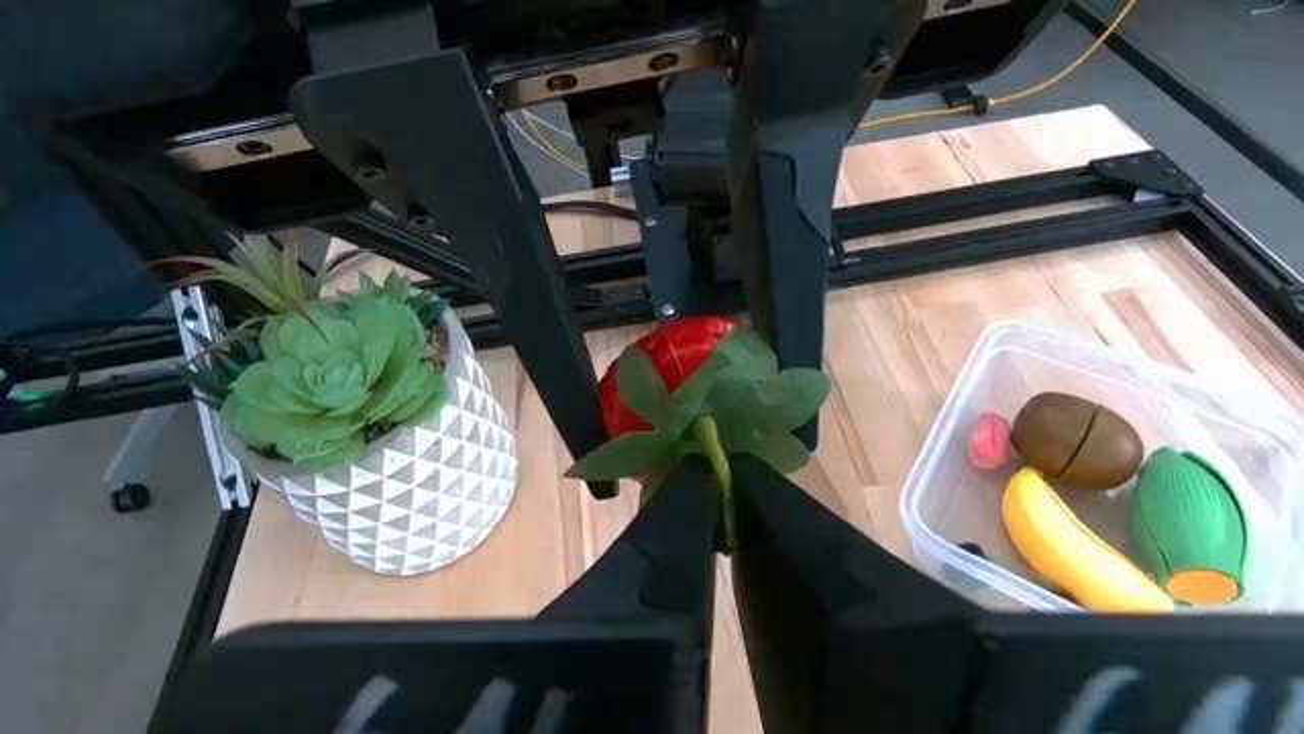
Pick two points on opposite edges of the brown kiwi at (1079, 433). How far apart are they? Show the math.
Real size ≈ 5.1 cm
Edge pixels: (1069, 485), (1086, 397)
Apparent size = √((1086 − 1069)² + (485 − 397)²) = 90 px
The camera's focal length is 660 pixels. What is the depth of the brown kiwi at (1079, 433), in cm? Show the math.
Distance = focal length × real size / apparent size = 660 × 5.1 / 90 = 37.4 cm
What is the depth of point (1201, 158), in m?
1.827
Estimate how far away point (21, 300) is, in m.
0.545
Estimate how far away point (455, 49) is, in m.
0.103
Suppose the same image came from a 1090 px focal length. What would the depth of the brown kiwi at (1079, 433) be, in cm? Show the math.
Distance = focal length × real size / apparent size = 1090 × 5.1 / 90 = 61.8 cm
